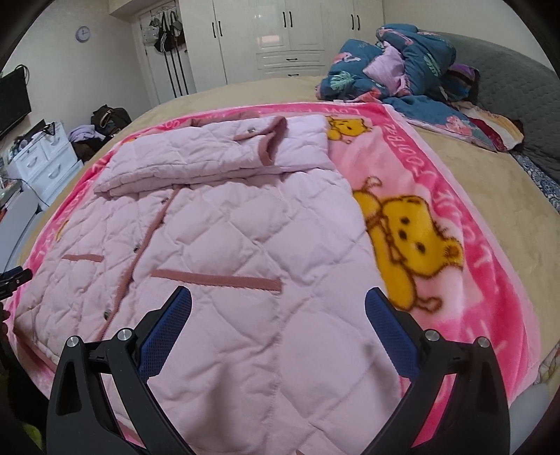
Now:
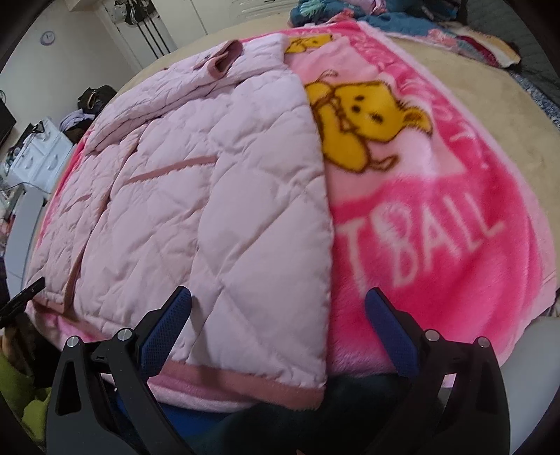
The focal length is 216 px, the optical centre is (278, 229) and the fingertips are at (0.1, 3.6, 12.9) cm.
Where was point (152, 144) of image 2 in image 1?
[190, 229]
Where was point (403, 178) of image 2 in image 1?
[444, 322]
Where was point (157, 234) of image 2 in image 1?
[225, 366]
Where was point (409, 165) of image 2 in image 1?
[449, 310]
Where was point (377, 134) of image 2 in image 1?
[421, 267]
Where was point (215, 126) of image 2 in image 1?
[274, 238]
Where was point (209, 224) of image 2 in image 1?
[293, 371]
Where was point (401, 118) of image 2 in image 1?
[441, 250]
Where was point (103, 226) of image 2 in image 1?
[130, 318]
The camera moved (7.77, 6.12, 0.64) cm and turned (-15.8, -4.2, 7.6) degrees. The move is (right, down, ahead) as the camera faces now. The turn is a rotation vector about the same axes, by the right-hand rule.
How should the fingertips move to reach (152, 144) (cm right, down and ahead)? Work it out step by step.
In image 1: (190, 229)
Lens distortion: too large to triangulate
Depth ≈ 24.3 cm
Right of the camera ≈ -17.3 cm
Down from the camera ≈ -11.9 cm
From the fingertips = (right, down, depth) - fingertips = (-17.3, -11.9, 24.3) - (0.1, 3.6, 12.9) = (-17.4, -15.5, 11.4) cm
Between the fingers? no
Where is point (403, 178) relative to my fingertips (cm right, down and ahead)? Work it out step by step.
In image 1: (444, 322)
Lens distortion: too large to triangulate
Depth ≈ 13.5 cm
Right of the camera ≈ 9.1 cm
Down from the camera ≈ -3.7 cm
From the fingertips = (right, down, depth) - fingertips = (9.1, -3.7, 13.5) - (0.1, 3.6, 12.9) = (9.0, -7.3, 0.6) cm
Between the fingers? no
